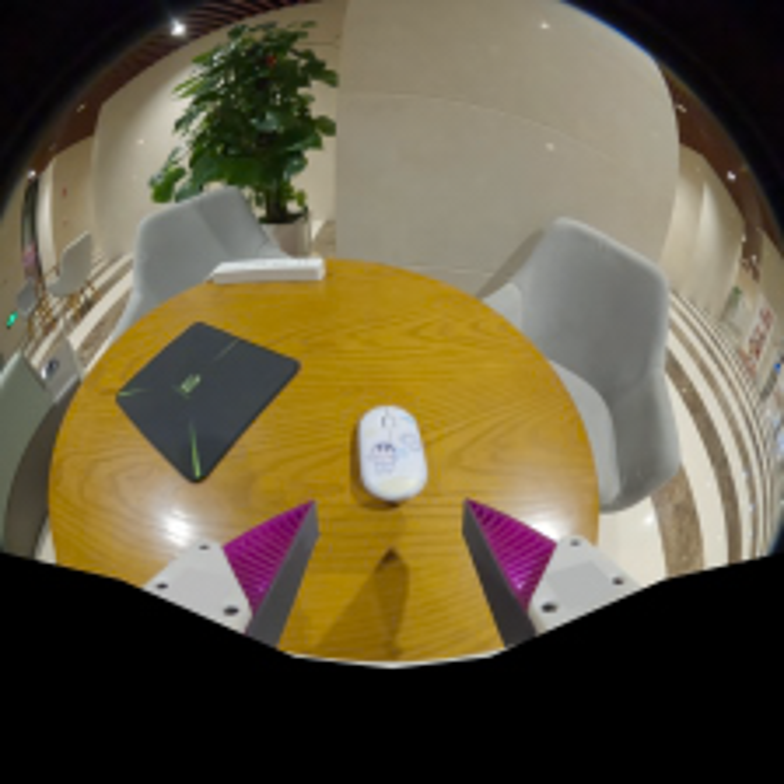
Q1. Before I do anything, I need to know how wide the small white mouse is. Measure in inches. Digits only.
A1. 2.1

